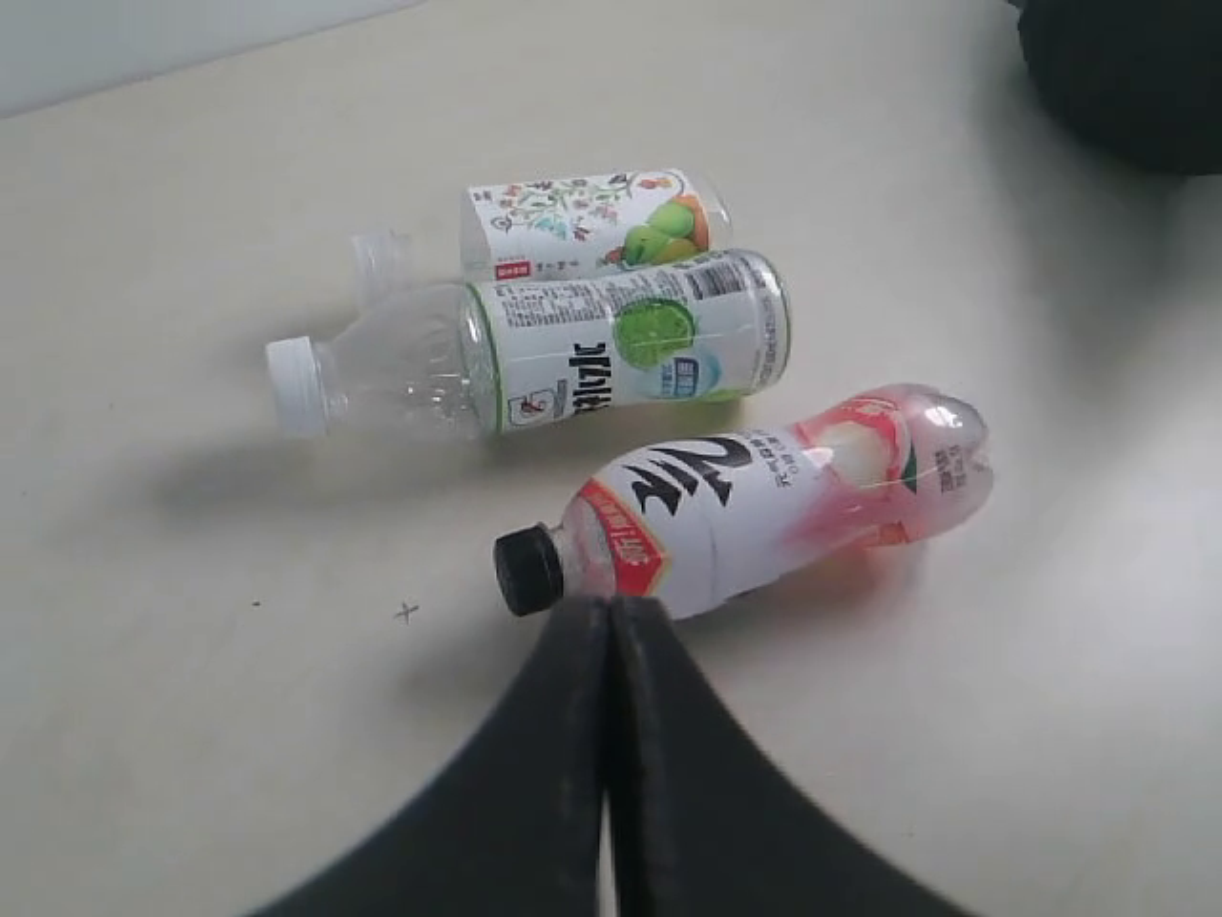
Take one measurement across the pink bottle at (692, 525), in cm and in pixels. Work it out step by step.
Physical span ≈ 20.5 cm
Edge pixels: (499, 574), (986, 451)
Span in pixels = √((986 - 499)² + (574 - 451)²) = 502 px
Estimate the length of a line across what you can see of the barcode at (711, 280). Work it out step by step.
Physical span ≈ 2.3 cm
Edge pixels: (690, 285), (740, 275)
Span in pixels = √((740 - 690)² + (285 - 275)²) = 51 px
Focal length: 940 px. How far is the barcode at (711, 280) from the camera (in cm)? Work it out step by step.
Distance from the camera = focal length × physical span / span in pixels = 940 × 2.3 / 51 = 42.4 cm
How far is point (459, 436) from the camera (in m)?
0.391
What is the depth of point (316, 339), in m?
0.454
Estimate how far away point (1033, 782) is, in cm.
35.9
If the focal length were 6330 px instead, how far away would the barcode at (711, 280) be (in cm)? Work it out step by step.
Distance from the camera = focal length × physical span / span in pixels = 6330 × 2.3 / 51 = 285.5 cm
